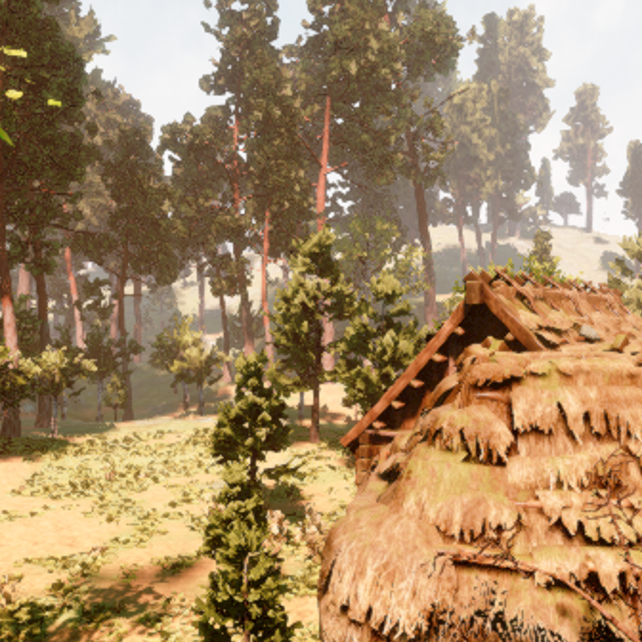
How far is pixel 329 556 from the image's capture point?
754cm

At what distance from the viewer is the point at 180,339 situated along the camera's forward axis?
51566mm

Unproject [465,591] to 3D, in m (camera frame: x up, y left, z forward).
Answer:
(-2.91, -1.58, 6.62)

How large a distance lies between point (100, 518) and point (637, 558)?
21015 millimetres

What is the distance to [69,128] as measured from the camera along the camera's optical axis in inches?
2723

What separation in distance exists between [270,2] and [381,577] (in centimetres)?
5726

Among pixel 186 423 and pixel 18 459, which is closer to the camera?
pixel 18 459

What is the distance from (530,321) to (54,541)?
17.0 metres

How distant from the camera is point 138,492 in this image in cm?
2669

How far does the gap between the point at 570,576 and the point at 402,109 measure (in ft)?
200

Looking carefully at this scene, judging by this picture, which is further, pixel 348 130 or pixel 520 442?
pixel 348 130

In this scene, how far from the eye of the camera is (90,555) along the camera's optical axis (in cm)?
1997

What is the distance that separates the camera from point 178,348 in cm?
5132

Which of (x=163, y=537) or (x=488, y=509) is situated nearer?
(x=488, y=509)

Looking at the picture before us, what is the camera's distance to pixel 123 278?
1924 inches

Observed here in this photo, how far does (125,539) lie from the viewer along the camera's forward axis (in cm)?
2127

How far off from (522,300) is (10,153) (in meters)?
34.8

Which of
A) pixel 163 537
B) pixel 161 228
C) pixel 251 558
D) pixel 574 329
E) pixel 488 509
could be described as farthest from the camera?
pixel 161 228

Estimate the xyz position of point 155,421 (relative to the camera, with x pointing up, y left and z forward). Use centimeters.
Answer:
(-700, 1150, 4458)

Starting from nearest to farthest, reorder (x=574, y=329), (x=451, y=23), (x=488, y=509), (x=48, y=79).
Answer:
(x=488, y=509)
(x=574, y=329)
(x=48, y=79)
(x=451, y=23)

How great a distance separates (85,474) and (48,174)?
1883 centimetres

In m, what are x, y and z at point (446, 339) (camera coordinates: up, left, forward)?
(-0.46, -3.37, 16.06)

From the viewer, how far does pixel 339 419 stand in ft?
145
